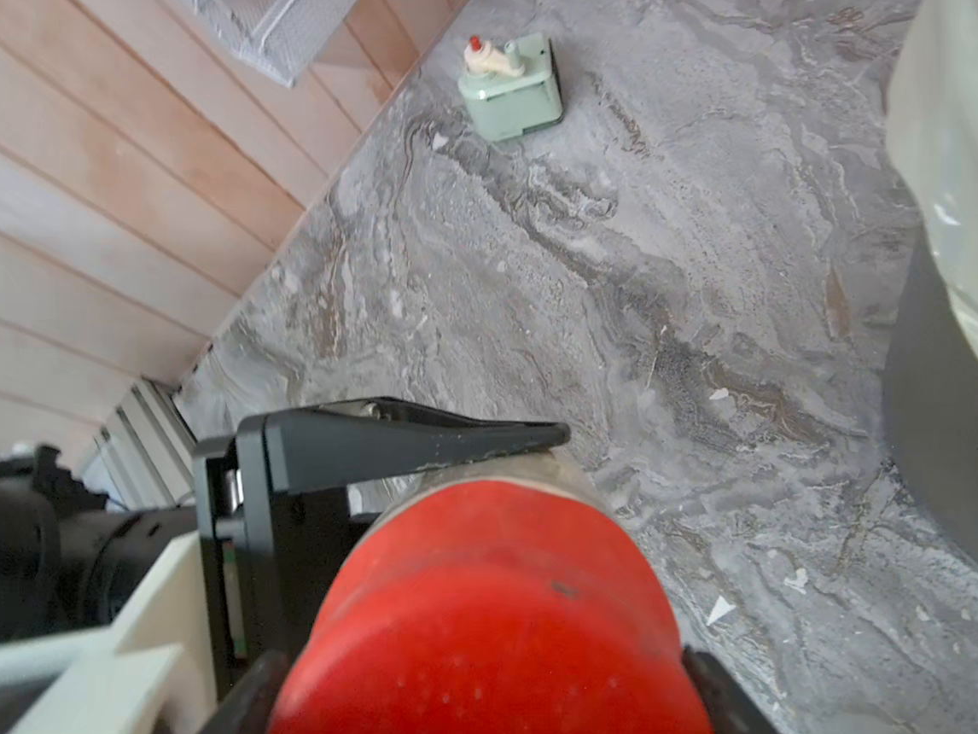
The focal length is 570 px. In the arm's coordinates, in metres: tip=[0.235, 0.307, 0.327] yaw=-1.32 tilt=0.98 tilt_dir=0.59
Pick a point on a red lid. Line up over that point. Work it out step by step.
Red lid: pixel (486, 678)
Going straight down, the gripper lands at: (495, 687)
Gap right in the image ≈ 0.012 m
Gap up in the image ≈ 0.002 m
Image right, in the arm's axes = (cos(yaw), sin(yaw)) = (cos(-1.32), sin(-1.32)) = (0.248, -0.969)
Image up, in the arm's axes = (-sin(yaw), cos(yaw)) = (0.969, 0.248)
Move = gap right × image right + gap up × image up = 0.012 × (0.248, -0.969) + 0.002 × (0.969, 0.248) = (0.005, -0.011) m
Target = tip + move = (0.235, 0.307) + (0.005, -0.011) = (0.240, 0.296) m
Length of the move = √(0.005² + (-0.011)²) = 0.012 m
Lined up before moving (within 0.02 m)? 0.012 < 0.02, so yes
